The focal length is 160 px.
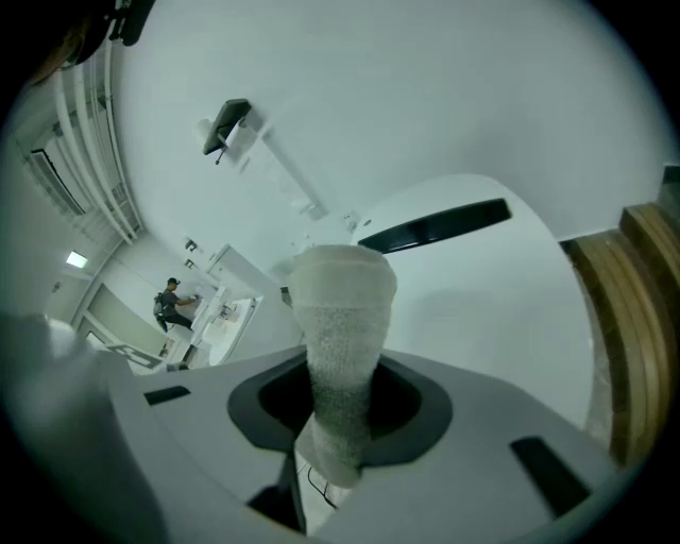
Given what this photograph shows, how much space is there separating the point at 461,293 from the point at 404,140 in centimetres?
45.5

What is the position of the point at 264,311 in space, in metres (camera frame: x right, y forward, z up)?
(-0.437, 0.824, -0.236)

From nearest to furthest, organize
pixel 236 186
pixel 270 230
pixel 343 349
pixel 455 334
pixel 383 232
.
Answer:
1. pixel 343 349
2. pixel 455 334
3. pixel 383 232
4. pixel 236 186
5. pixel 270 230

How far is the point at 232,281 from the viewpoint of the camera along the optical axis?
817 millimetres

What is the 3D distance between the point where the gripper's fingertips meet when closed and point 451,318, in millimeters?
163

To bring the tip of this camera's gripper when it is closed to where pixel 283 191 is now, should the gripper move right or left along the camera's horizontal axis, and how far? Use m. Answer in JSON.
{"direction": "left", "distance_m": 0.230}

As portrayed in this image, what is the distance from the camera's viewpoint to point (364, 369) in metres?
0.072

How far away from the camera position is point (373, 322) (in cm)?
7.4

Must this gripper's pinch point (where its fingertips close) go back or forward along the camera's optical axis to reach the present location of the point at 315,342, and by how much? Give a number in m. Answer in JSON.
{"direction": "back", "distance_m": 0.031}

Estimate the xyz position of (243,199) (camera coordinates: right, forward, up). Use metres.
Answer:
(-0.540, 0.755, 0.384)

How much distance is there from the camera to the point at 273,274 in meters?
1.352

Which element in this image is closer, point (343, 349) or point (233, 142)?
point (343, 349)

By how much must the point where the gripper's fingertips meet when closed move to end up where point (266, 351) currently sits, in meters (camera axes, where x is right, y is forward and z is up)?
(-0.415, 0.673, -0.398)

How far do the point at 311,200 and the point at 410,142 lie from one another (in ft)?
1.430

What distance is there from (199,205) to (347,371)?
1464mm

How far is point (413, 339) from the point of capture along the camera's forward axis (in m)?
0.193

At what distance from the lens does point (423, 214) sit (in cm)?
27.2

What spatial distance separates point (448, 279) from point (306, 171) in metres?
0.601

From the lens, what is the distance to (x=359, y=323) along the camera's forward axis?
0.072 m

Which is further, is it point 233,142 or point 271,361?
point 233,142

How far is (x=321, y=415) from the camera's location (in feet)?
0.255

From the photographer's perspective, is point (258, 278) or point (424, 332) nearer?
point (424, 332)

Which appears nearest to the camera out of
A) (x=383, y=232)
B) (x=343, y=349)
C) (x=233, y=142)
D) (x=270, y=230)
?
(x=343, y=349)

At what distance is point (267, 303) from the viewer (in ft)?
2.789

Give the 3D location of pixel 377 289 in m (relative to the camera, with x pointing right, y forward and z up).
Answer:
(0.017, 0.076, -0.010)

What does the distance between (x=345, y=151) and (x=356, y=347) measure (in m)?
0.574

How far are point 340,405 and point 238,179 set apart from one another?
944 mm
